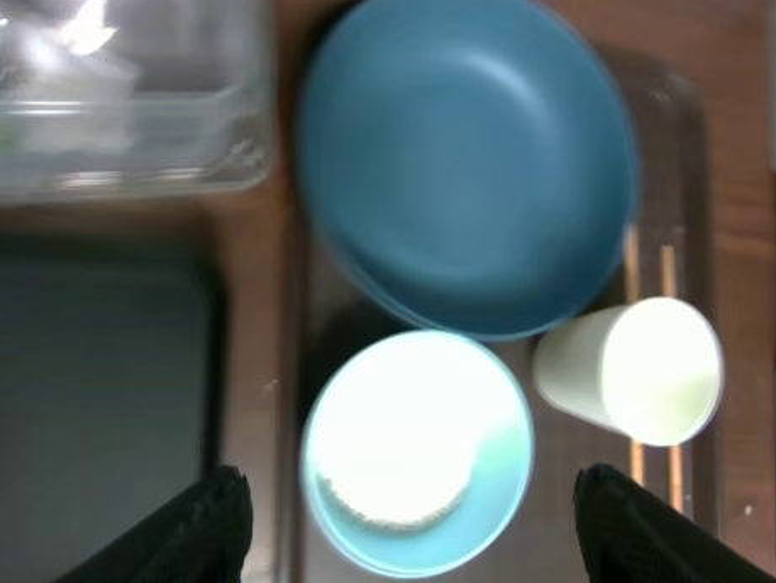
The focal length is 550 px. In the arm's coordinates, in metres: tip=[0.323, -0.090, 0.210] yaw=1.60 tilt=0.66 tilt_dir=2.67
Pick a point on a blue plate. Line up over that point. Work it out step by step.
Blue plate: at (470, 155)
Where the gripper would land: (265, 403)
Offset right in the picture ~ 0.118 m
Offset up in the picture ~ 0.152 m
Picture right, in the arm's axes = (cos(yaw), sin(yaw)) = (cos(1.60), sin(1.60)) = (-0.029, 1.000)
Picture up, in the arm's axes = (-sin(yaw), cos(yaw)) = (-1.000, -0.029)
Move = offset right * picture right + offset up * picture up = 0.118 * (-0.029, 1.000) + 0.152 * (-1.000, -0.029) = (-0.155, 0.114) m
Goal = tip + move = (0.323, -0.090) + (-0.155, 0.114) = (0.168, 0.024) m
Length of the move = sqrt((-0.155)**2 + 0.114**2) = 0.192 m
Lined up to begin with (within 0.02 m)? 0.192 >= 0.02, so no
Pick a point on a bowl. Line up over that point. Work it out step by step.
Bowl: at (436, 358)
Where the gripper would land: (265, 403)
Offset right in the picture ~ 0.085 m
Offset up in the picture ~ 0.025 m
Picture right, in the arm's axes = (cos(yaw), sin(yaw)) = (cos(1.60), sin(1.60)) = (-0.029, 1.000)
Picture up, in the arm's axes = (-sin(yaw), cos(yaw)) = (-1.000, -0.029)
Move = offset right * picture right + offset up * picture up = 0.085 * (-0.029, 1.000) + 0.025 * (-1.000, -0.029) = (-0.027, 0.084) m
Goal = tip + move = (0.323, -0.090) + (-0.027, 0.084) = (0.296, -0.006) m
Length of the move = sqrt((-0.027)**2 + 0.084**2) = 0.088 m
Lined up to begin with (within 0.02 m)? 0.088 >= 0.02, so no
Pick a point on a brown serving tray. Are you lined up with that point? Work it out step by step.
Brown serving tray: at (527, 570)
Where the gripper would land: (265, 403)
Offset right in the picture ~ 0.162 m
Offset up in the picture ~ -0.105 m
Picture right, in the arm's axes = (cos(yaw), sin(yaw)) = (cos(1.60), sin(1.60)) = (-0.029, 1.000)
Picture up, in the arm's axes = (-sin(yaw), cos(yaw)) = (-1.000, -0.029)
Move = offset right * picture right + offset up * picture up = 0.162 * (-0.029, 1.000) + (-0.105) * (-1.000, -0.029) = (0.100, 0.165) m
Goal = tip + move = (0.323, -0.090) + (0.100, 0.165) = (0.423, 0.075) m
Length of the move = sqrt(0.100**2 + 0.165**2) = 0.193 m
Lined up (within 0.02 m)? 0.193 >= 0.02, so no
